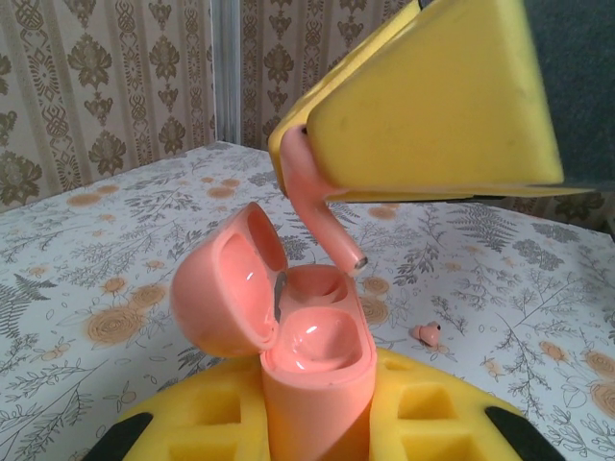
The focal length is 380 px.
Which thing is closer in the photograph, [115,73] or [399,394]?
[399,394]

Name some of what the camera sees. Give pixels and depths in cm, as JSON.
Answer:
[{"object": "loose earbud", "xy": [427, 334], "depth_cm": 31.3}, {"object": "case", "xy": [316, 383], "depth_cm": 6.0}]

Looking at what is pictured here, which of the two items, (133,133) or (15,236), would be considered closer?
(15,236)

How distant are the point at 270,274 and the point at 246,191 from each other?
0.497 m

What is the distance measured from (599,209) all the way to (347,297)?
671 millimetres

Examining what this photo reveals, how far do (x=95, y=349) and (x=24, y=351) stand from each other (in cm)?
4.9

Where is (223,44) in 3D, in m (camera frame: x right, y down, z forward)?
(-0.175, -0.374, 0.745)

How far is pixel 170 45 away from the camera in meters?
0.655

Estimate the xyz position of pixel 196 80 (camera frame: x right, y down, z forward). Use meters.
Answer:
(-0.225, -0.297, 0.732)

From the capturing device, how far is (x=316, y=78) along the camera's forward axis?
70.9cm

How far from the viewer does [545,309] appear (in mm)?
373

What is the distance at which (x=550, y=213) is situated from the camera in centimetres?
61.7

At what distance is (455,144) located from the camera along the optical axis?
6.1 cm

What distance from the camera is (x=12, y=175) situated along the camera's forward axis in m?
0.487

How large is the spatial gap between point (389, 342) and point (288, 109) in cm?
57.2

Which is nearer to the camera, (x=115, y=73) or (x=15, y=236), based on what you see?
(x=15, y=236)

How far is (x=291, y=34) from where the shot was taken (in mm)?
697

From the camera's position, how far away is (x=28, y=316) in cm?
30.8
